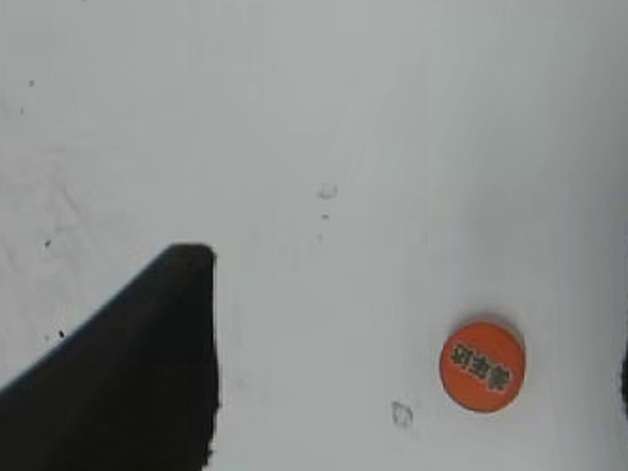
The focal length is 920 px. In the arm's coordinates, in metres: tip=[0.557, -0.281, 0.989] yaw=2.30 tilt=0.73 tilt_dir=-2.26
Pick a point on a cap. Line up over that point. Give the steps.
Cap: at (483, 364)
Where the gripper would land: (494, 364)
Offset right in the image ≈ -0.003 m
Offset up in the image ≈ 0.000 m
Image right, in the arm's axes = (cos(yaw), sin(yaw)) = (cos(2.30), sin(2.30)) = (-0.666, 0.746)
Image up, in the arm's axes = (-sin(yaw), cos(yaw)) = (-0.746, -0.666)
Move = offset right × image right + offset up × image up = -0.003 × (-0.666, 0.746) + 0.000 × (-0.746, -0.666) = (0.002, -0.002) m
New position = tip + move = (0.557, -0.281) + (0.002, -0.002) = (0.559, -0.283) m
Length of the move = √(0.002² + (-0.002)²) = 0.003 m
Lined up before the move (within 0.02 m)? 0.003 < 0.02, so yes
